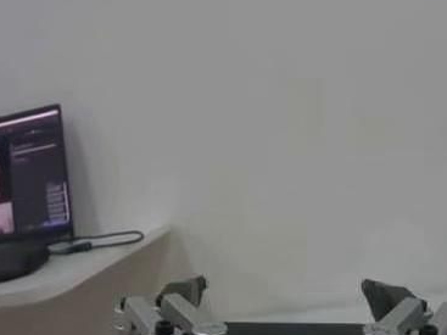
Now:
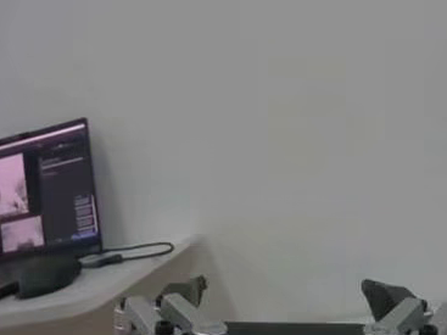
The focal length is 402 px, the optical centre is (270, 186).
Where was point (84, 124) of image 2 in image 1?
[57, 110]
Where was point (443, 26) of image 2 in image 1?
[416, 25]
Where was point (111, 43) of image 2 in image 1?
[86, 28]
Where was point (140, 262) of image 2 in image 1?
[110, 250]
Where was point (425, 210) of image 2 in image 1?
[393, 205]
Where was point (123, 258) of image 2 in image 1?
[93, 246]
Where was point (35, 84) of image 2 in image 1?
[8, 68]
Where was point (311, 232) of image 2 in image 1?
[282, 224]
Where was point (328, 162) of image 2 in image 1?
[301, 156]
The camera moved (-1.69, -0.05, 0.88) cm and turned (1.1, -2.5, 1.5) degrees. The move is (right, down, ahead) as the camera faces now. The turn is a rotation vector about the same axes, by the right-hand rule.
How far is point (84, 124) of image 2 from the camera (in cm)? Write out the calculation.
Match in image 1: (57, 110)
Lens distortion: small
With the camera's turn undone = (57, 110) rotated by (-1.1, 2.5, -1.5) degrees = (78, 125)
Shift in x = 78 - 84 = -6 px, too small to triangulate
Depth by eye ~ 77.3 cm
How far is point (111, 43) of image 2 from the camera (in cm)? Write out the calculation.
Match in image 1: (86, 28)
Lens distortion: small
With the camera's turn undone = (86, 28) rotated by (-1.1, 2.5, -1.5) degrees = (104, 44)
Shift in x = 104 - 111 = -7 px, too small to triangulate
Depth by eye ~ 76.9 cm
